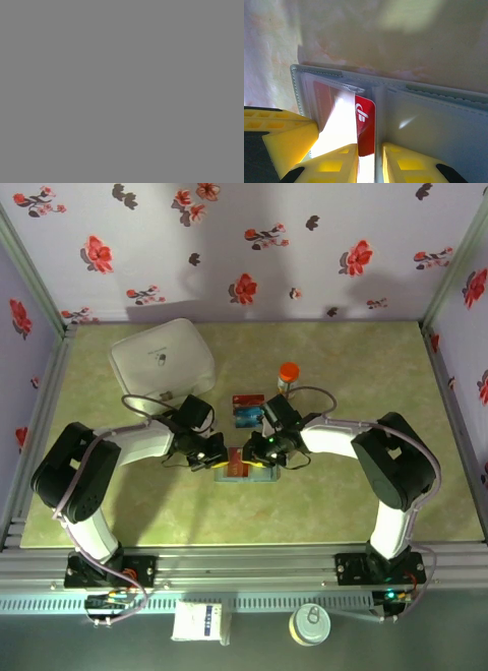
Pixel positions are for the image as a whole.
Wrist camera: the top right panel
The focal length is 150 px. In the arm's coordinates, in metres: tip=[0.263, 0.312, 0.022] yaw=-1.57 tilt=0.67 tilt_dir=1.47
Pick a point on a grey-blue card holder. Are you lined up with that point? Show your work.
Grey-blue card holder: at (434, 122)
Where the gripper would land if lowered vertically: (369, 149)
Offset right in the image: about 0.033 m
Offset up in the image: about 0.029 m
Image right, in the arm's axes = (cos(yaw), sin(yaw)) = (cos(-1.57), sin(-1.57)) = (0.001, -1.000)
Image up, in the arm's axes = (-sin(yaw), cos(yaw)) = (1.000, 0.001)
Move = offset right * image right + offset up * image up = 0.033 * (0.001, -1.000) + 0.029 * (1.000, 0.001) = (0.029, -0.033) m
New position = tip + move = (0.263, 0.312) + (0.029, -0.033) = (0.292, 0.279) m
Length of the move = sqrt(0.029^2 + (-0.033)^2) = 0.044 m
Lined up (within 0.02 m)? 0.044 >= 0.02, so no
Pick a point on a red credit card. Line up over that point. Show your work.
Red credit card: at (365, 114)
Where the gripper would land if lowered vertically: (369, 149)
Offset right in the image: about -0.001 m
Offset up in the image: about 0.026 m
Image right, in the arm's axes = (cos(yaw), sin(yaw)) = (cos(-1.57), sin(-1.57)) = (0.001, -1.000)
Image up, in the arm's axes = (-sin(yaw), cos(yaw)) = (1.000, 0.001)
Move = offset right * image right + offset up * image up = -0.001 * (0.001, -1.000) + 0.026 * (1.000, 0.001) = (0.026, 0.001) m
New position = tip + move = (0.263, 0.312) + (0.026, 0.001) = (0.289, 0.313) m
Length of the move = sqrt(0.026^2 + 0.001^2) = 0.026 m
Lined up before the move (within 0.02 m)? 0.026 >= 0.02, so no
